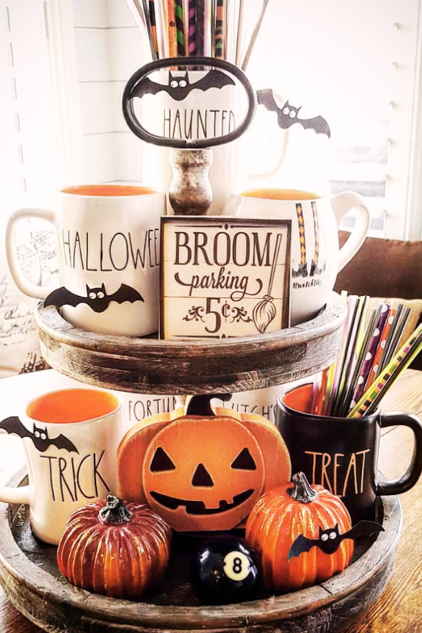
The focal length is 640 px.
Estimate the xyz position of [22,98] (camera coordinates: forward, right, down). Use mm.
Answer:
(2581, -755, -873)

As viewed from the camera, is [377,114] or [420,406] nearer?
[420,406]

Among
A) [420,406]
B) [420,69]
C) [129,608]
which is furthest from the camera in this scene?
[420,69]

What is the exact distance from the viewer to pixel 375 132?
2293mm

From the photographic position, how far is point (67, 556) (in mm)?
578

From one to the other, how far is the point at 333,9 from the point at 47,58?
1173 millimetres

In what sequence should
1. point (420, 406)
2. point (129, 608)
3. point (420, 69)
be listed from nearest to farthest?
1. point (129, 608)
2. point (420, 406)
3. point (420, 69)

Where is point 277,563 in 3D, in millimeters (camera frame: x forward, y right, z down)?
(578, 61, 224)

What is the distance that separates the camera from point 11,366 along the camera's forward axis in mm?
2131

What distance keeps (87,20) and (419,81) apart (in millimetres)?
1451

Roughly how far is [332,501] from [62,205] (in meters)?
0.38

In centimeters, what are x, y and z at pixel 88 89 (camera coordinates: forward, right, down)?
(283, -54, -100)

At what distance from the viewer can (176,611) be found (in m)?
0.53

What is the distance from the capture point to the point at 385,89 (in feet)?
7.27

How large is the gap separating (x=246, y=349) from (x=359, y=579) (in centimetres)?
24

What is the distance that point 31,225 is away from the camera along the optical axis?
255 cm

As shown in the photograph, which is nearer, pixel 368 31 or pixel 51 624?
pixel 51 624

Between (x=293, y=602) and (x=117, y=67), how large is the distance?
2764 millimetres

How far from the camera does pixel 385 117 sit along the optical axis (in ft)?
7.41

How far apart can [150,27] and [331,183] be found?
187 cm

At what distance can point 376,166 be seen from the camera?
2.33 m

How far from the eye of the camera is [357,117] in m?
2.30

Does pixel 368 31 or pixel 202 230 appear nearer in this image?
pixel 202 230
